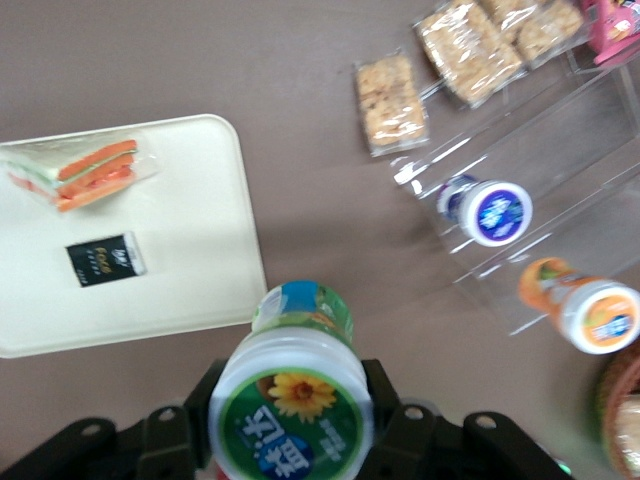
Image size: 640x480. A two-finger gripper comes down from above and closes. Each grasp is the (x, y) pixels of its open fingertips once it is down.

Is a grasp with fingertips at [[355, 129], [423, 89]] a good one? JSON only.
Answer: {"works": true}

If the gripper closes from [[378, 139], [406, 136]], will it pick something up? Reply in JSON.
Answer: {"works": false, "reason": "too_narrow"}

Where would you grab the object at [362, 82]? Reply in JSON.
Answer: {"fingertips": [[352, 111], [425, 98]]}

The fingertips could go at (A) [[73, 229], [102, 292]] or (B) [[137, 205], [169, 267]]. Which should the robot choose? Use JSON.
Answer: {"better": "A", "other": "misses"}

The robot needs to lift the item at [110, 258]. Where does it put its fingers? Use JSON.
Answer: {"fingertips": [[100, 227], [119, 284]]}

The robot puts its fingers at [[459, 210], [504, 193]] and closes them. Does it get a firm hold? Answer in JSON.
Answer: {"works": false, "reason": "too_narrow"}

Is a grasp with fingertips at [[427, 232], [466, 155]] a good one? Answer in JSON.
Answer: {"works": false, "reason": "slips"}

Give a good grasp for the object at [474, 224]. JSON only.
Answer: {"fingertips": [[466, 246], [501, 169]]}

